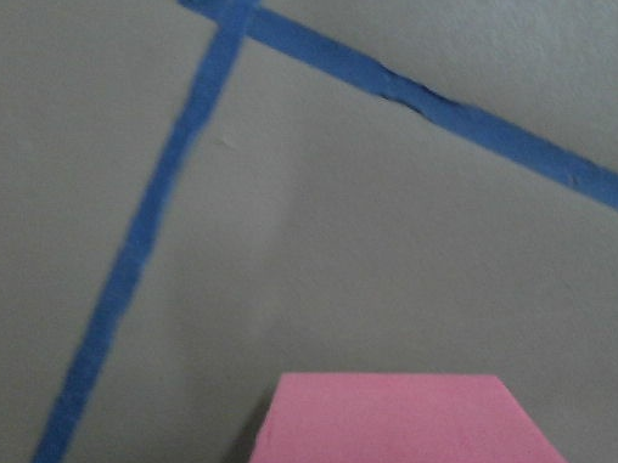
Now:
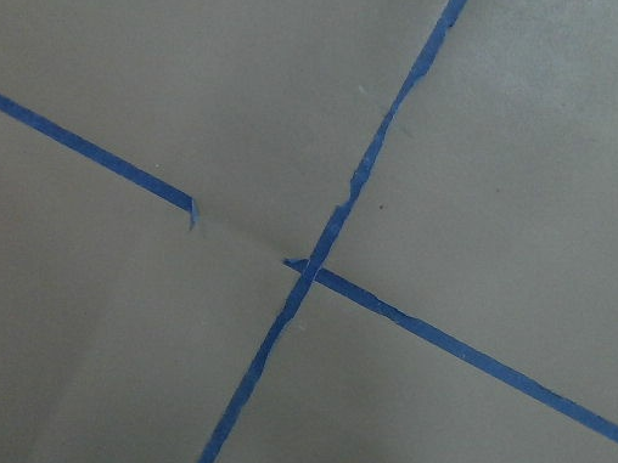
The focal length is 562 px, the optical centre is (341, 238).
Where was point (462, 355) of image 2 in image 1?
[565, 178]
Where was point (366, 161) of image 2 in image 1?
out of view
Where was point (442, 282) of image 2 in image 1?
[516, 27]
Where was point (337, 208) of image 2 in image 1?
out of view
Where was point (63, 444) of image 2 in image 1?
out of view
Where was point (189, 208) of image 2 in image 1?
out of view
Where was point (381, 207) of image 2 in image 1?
out of view
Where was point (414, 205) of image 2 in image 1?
out of view
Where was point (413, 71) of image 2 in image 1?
out of view
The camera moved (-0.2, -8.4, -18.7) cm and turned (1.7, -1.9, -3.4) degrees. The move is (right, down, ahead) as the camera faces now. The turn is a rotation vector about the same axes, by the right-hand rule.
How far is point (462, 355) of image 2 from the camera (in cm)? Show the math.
In image 1: (565, 178)
Lens distortion: small
With the camera's turn undone = (565, 178) rotated by (-1.7, 1.9, 3.4) degrees = (589, 208)
Parallax in y = 208 - 355 = -147 px
Pixels from centre = 208 - 238 = -30 px
Depth = (focal length · move down - pixels from centre · move ahead) / parallax = (562 · (-8.4) - (-30) · (-18.7)) / (-147) = (-4720.8 - 561) / (-147) = -5281.8 / (-147) = 35.9 cm
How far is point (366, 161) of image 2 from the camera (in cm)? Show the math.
In image 1: out of view, so can't triangulate
Depth ≈ 35.9 cm
